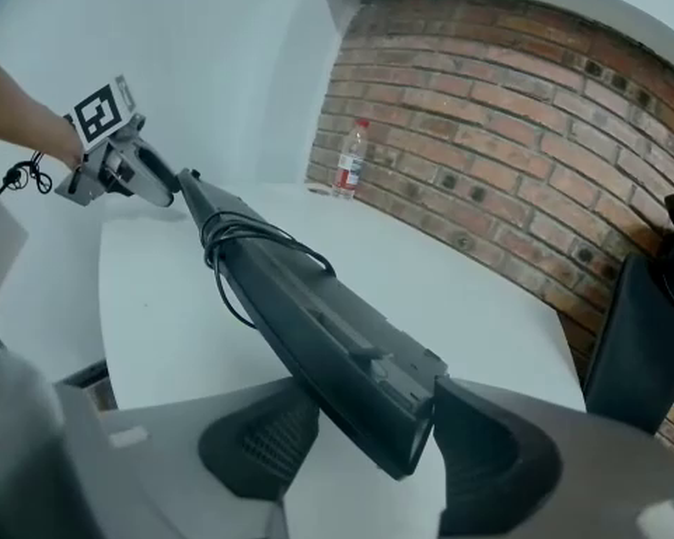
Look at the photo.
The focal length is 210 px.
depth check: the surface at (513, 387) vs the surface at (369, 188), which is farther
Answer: the surface at (369, 188)
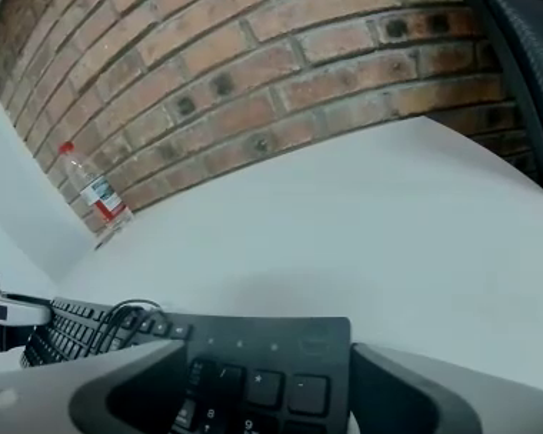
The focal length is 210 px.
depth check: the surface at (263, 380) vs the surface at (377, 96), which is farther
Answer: the surface at (377, 96)
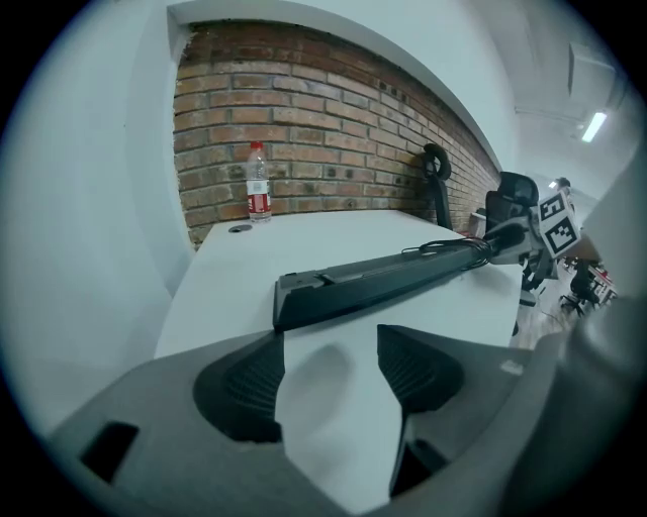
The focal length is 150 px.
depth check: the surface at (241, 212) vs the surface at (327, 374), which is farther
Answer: the surface at (241, 212)
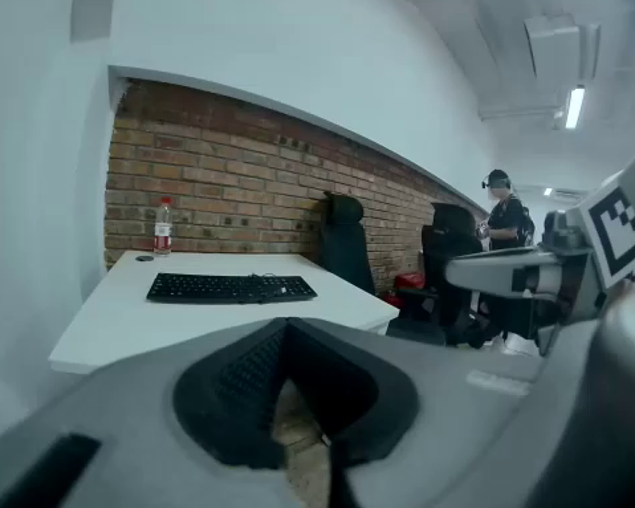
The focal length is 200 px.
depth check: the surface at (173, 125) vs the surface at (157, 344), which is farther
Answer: the surface at (173, 125)
